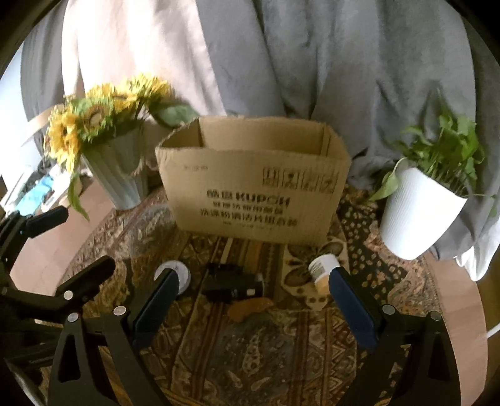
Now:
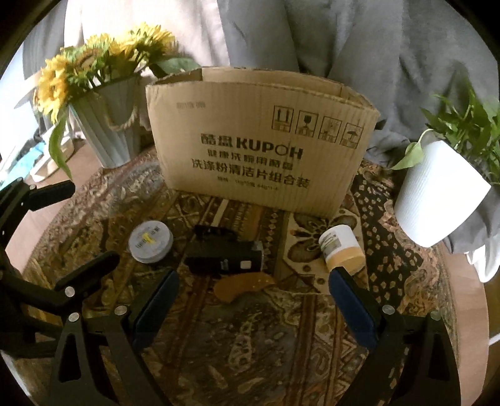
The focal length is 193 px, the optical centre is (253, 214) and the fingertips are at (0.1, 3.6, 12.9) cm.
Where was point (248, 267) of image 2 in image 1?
[253, 294]
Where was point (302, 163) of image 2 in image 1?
[290, 209]
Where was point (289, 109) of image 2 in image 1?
[276, 169]
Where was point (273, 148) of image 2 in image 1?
[265, 199]
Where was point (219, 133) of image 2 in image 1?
[222, 190]
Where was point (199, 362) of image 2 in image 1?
[219, 368]
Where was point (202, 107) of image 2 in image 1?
[205, 169]
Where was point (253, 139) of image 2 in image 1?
[249, 193]
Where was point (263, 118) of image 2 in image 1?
[255, 177]
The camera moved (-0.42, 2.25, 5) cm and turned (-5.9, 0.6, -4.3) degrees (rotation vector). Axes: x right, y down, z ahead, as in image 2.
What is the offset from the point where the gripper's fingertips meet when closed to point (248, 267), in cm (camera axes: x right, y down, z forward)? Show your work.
Match in image 1: (253, 294)
Lens distortion: small
Corrected for the turn = (253, 294) rotated by (5.9, -0.6, 4.3) degrees = (246, 271)
Parallax in y = 271 - 267 = 4 px, too small to triangulate
Depth: about 17.3 cm
Right of the camera: about -0.4 cm
Down from the camera: about 4.9 cm
Offset = (right, down, depth) - fingertips = (-0.4, 4.9, 17.3) - (0.1, 3.6, 12.9) = (-0.5, 1.3, 4.4) cm
Would the fingertips close on that exact spot? no
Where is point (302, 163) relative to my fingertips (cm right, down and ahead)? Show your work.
Match in image 1: (290, 209)
Lens distortion: too large to triangulate
Depth: about 18.0 cm
Right of the camera: about 4.8 cm
Down from the camera: about -5.0 cm
Offset = (right, down, depth) - fingertips = (4.8, -5.0, 18.0) - (0.1, 3.6, 12.9) = (4.7, -8.6, 5.1) cm
Would the fingertips close on that exact spot? no
